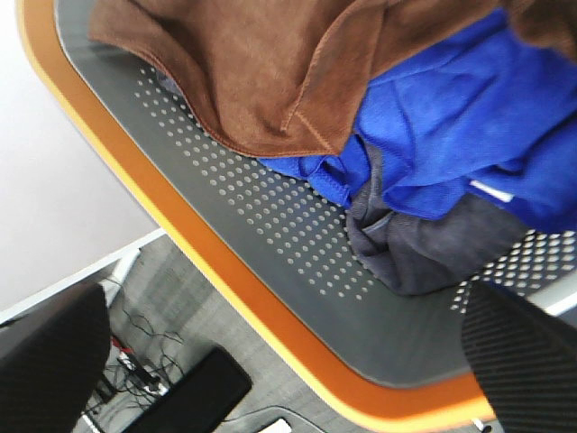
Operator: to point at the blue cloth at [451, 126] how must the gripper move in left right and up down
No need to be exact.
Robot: To aim the arm at the blue cloth at [451, 126], jog it 107 mm right and 13 mm up.
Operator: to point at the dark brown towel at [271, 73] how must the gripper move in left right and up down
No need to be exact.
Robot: To aim the arm at the dark brown towel at [271, 73], jog it 7 mm left and 42 mm up.
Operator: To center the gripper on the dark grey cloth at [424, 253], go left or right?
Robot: From the hand's current position, the dark grey cloth at [424, 253] is to the right.
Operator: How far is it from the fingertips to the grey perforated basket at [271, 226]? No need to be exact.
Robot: Distance from the fingertips to the grey perforated basket at [271, 226]: 208 mm.
